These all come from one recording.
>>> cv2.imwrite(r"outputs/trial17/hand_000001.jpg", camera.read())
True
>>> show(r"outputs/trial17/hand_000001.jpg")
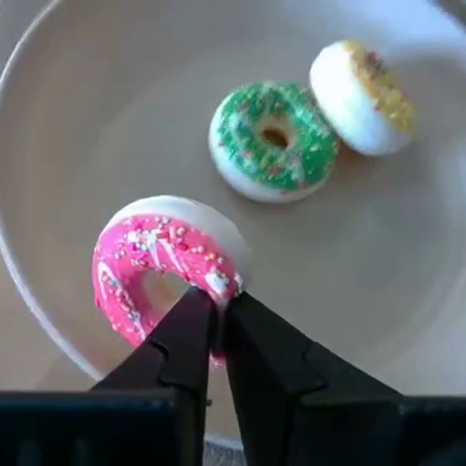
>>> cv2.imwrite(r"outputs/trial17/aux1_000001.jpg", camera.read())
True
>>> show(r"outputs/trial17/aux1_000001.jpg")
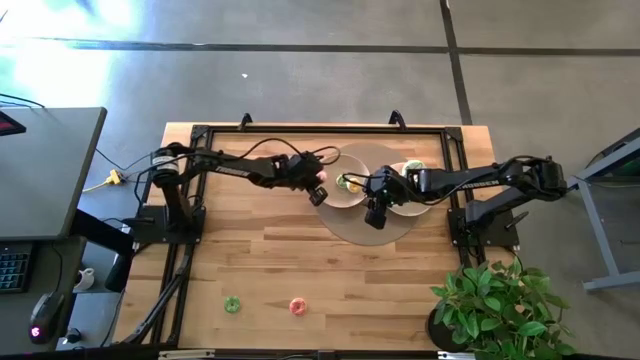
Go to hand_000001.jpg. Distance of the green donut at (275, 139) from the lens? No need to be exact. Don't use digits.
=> sixteen centimetres
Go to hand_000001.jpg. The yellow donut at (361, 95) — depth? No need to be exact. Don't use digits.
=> fifteen centimetres
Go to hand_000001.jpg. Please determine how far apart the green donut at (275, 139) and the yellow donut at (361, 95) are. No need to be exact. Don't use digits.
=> three centimetres
